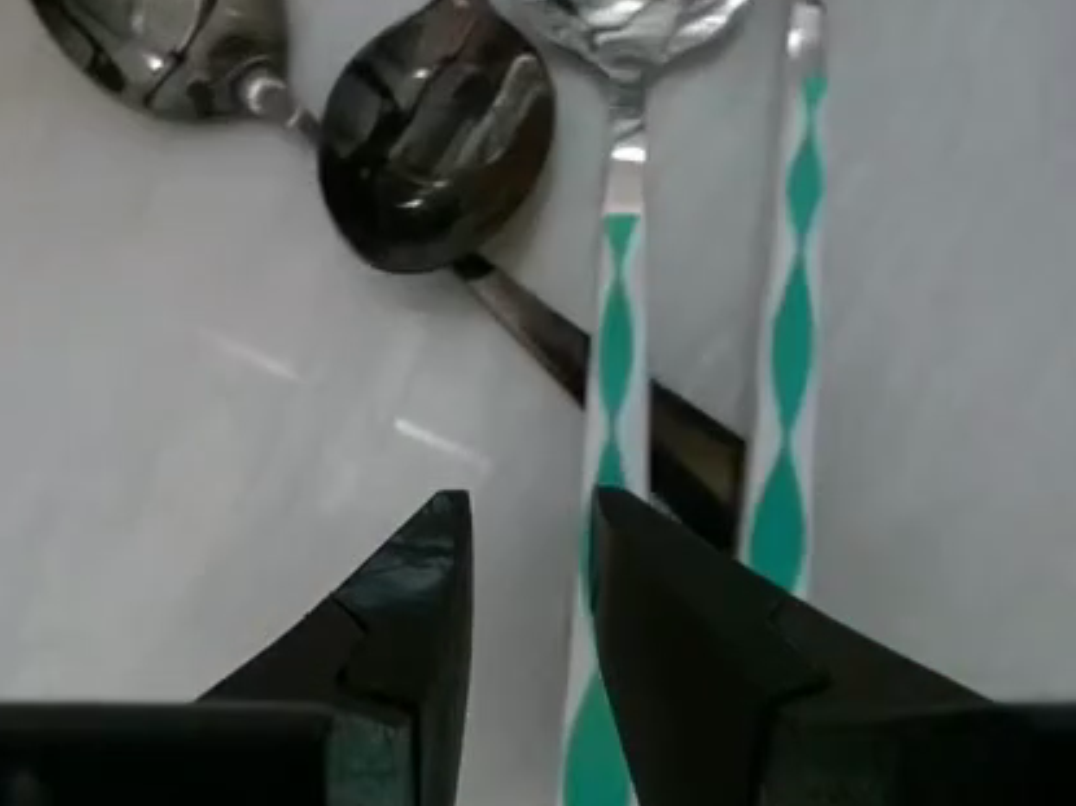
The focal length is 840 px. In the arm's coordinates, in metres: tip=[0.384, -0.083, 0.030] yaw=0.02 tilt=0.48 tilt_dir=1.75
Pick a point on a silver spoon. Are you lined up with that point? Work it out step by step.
Silver spoon: at (442, 97)
Where the gripper would land: (517, 523)
Gap right in the image: about -0.011 m
Gap up in the image: about 0.068 m
Image right, in the arm's axes = (cos(yaw), sin(yaw)) = (cos(0.02), sin(0.02)) = (1.000, 0.020)
Image up, in the arm's axes = (-sin(yaw), cos(yaw)) = (-0.020, 1.000)
Move = gap right * image right + gap up * image up = -0.011 * (1.000, 0.020) + 0.068 * (-0.020, 1.000) = (-0.012, 0.068) m
Goal = tip + move = (0.384, -0.083) + (-0.012, 0.068) = (0.372, -0.015) m
Distance to move = sqrt((-0.012)^2 + 0.068^2) = 0.069 m
Lined up (within 0.02 m)? 0.069 >= 0.02, so no
